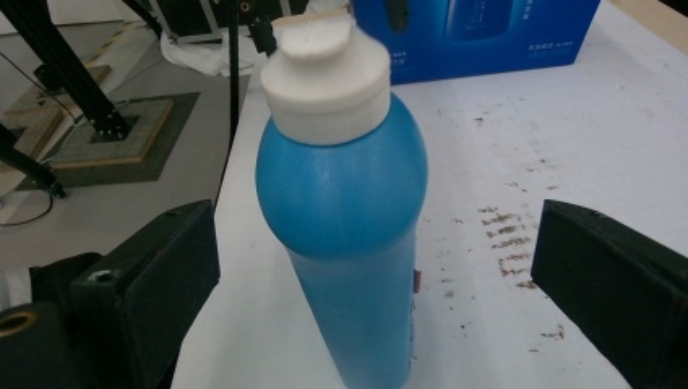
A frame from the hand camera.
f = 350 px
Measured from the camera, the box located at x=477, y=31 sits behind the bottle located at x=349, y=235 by 278 mm.
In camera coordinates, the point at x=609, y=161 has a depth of 300 mm.
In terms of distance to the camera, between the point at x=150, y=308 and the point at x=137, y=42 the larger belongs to the point at x=137, y=42.
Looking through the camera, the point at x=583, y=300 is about 79 mm away.
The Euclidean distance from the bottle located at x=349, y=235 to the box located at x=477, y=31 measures 359 mm.
